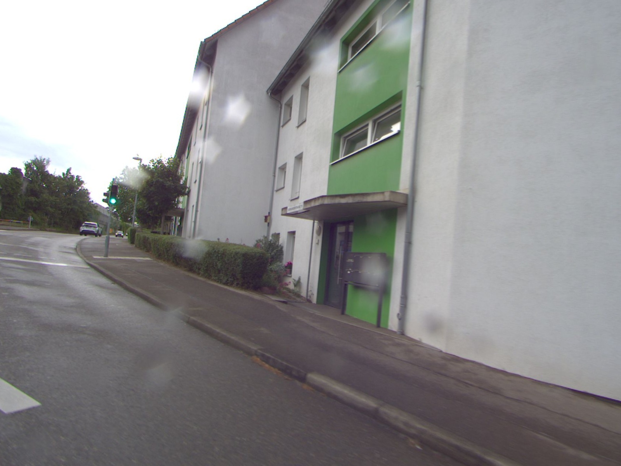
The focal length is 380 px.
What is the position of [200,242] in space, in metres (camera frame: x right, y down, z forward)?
(-3.78, 0.33, 13.10)

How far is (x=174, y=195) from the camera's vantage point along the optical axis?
22.1m

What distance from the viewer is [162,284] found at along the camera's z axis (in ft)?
33.2

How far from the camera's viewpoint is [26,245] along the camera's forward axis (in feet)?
58.1

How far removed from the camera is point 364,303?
875 cm

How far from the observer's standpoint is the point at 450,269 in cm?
640

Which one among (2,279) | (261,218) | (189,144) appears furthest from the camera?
(189,144)

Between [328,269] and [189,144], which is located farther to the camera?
[189,144]

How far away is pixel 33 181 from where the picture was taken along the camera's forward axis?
2199 inches

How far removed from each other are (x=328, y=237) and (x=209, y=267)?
12.9 ft

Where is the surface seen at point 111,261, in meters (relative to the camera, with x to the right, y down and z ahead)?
(-8.06, 1.10, 15.46)

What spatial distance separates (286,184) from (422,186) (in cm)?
856

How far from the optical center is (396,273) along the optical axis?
7753mm

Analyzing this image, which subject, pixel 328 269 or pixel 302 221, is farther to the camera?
pixel 302 221

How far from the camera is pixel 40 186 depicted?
56275mm

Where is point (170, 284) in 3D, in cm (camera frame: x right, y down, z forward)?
(-381, 134, 1037)

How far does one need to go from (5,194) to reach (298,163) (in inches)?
1998

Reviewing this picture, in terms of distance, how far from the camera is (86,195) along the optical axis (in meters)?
72.0

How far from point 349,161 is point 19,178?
5682 cm

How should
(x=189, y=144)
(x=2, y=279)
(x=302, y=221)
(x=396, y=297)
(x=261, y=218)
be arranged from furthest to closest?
1. (x=189, y=144)
2. (x=261, y=218)
3. (x=302, y=221)
4. (x=2, y=279)
5. (x=396, y=297)

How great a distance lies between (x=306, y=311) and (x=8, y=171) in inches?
2274

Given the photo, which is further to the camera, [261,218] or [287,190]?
[261,218]

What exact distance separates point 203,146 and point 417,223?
1357 cm
